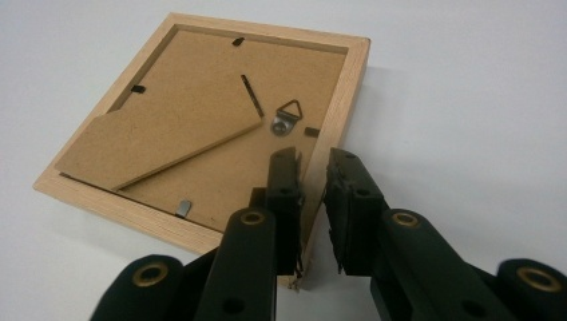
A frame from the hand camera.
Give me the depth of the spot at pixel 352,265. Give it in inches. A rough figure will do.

3in

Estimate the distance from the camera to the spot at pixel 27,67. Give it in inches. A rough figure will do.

8in

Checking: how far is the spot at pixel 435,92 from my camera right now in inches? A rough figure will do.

6in

